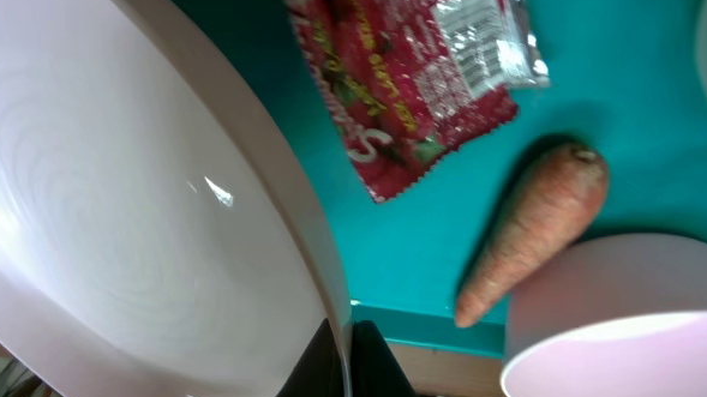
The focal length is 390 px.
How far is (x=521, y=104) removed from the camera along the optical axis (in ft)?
0.443

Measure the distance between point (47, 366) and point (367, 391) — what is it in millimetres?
144

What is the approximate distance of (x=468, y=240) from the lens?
18.7 centimetres

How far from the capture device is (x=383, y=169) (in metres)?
0.129

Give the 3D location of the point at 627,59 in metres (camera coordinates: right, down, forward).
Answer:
(0.085, -0.043, 0.121)

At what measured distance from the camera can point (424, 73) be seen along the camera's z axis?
12.4 cm

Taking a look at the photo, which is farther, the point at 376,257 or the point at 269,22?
the point at 376,257

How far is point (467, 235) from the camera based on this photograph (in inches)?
7.29

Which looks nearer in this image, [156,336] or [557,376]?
[156,336]

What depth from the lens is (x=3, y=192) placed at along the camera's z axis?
0.400ft

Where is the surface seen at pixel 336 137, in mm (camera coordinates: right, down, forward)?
(-7, -24, 155)

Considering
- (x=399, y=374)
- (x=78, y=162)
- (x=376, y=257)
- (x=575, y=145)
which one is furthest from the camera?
(x=376, y=257)

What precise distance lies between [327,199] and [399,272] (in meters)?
0.064

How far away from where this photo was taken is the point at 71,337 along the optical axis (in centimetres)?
14.3

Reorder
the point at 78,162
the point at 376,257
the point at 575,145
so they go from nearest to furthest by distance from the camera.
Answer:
the point at 78,162 → the point at 575,145 → the point at 376,257

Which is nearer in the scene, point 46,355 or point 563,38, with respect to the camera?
point 563,38

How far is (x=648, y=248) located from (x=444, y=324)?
0.388ft

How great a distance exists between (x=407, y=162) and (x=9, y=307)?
149 millimetres

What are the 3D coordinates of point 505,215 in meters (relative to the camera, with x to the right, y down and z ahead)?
(0.060, 0.007, 0.155)

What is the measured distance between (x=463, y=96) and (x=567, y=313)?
96 millimetres

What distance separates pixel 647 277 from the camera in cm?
14.7

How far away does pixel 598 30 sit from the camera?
0.381 feet
